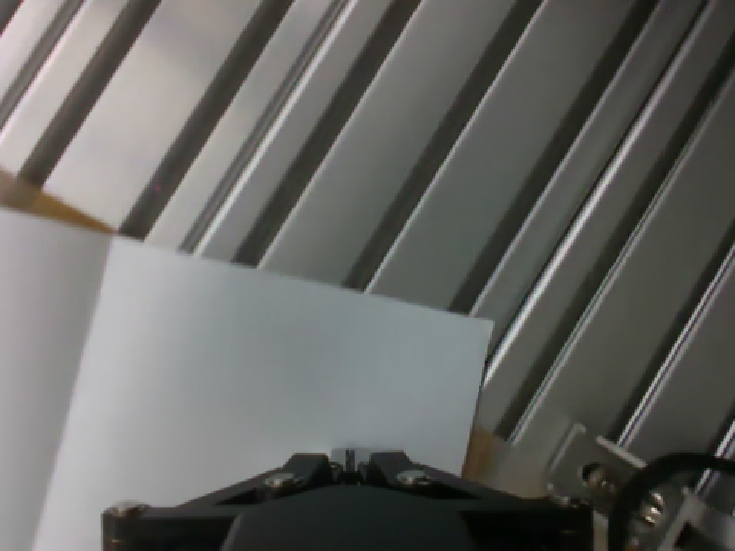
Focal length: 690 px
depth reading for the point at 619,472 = 26.5 cm.
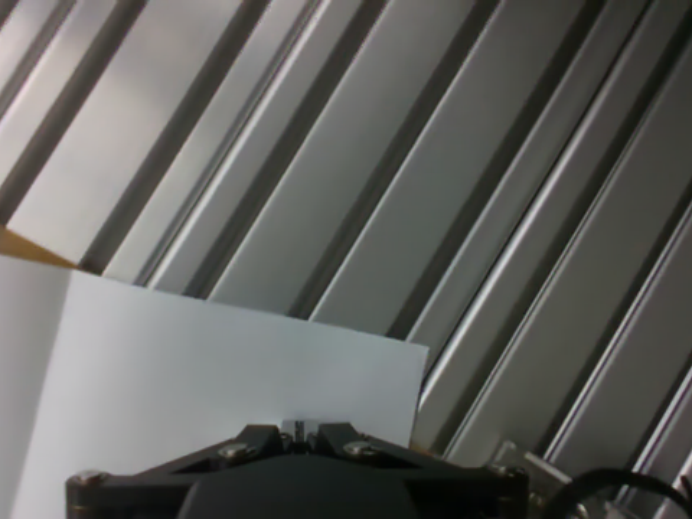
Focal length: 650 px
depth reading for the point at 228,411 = 25.8 cm.
